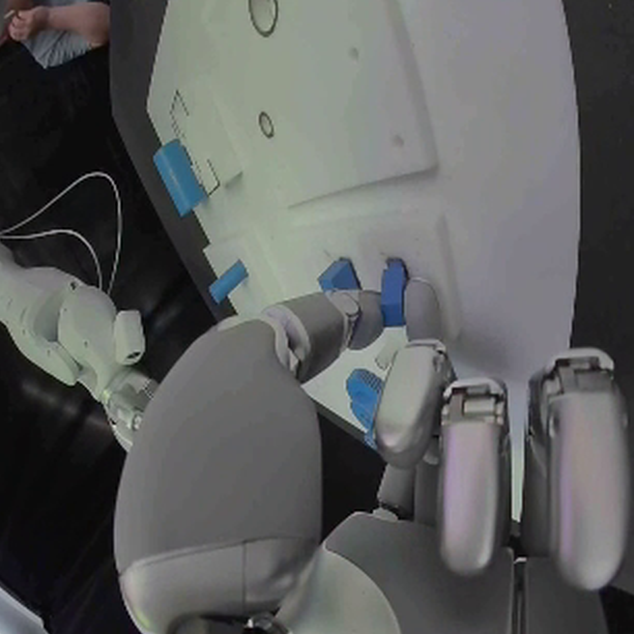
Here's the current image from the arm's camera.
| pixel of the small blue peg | column 392, row 291 |
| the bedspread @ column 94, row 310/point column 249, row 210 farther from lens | no bedspread in view |
